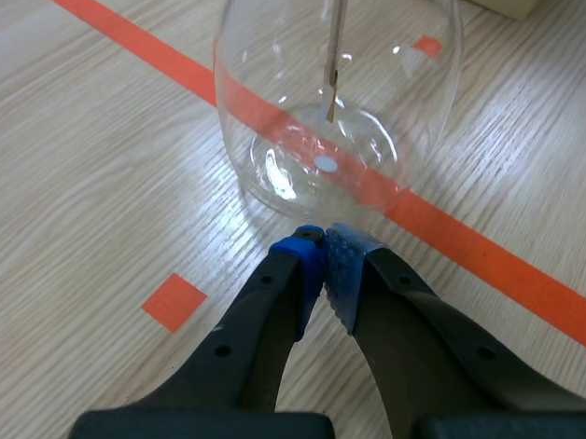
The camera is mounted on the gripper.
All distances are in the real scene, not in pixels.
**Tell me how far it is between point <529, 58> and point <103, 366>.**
28.4 centimetres

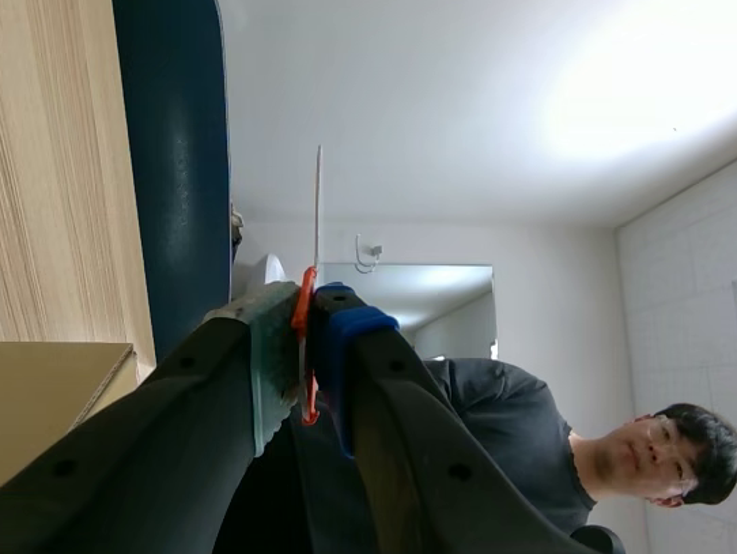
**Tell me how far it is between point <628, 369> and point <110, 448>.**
302.6 centimetres

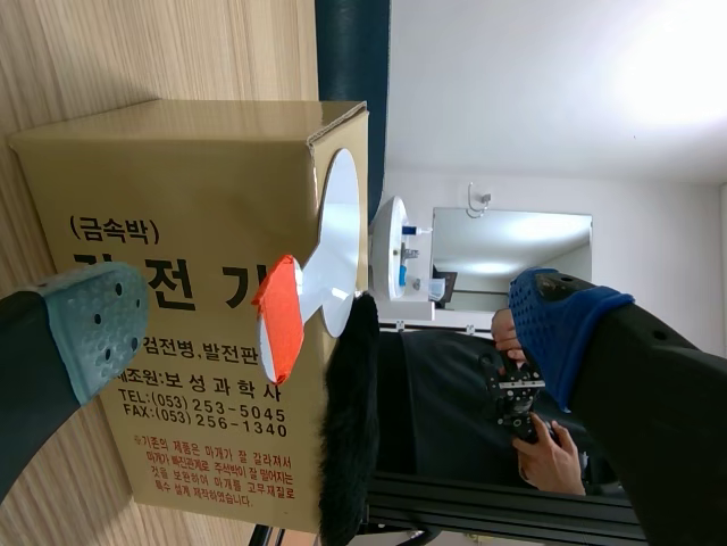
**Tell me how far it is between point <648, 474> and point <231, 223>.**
12.5 centimetres

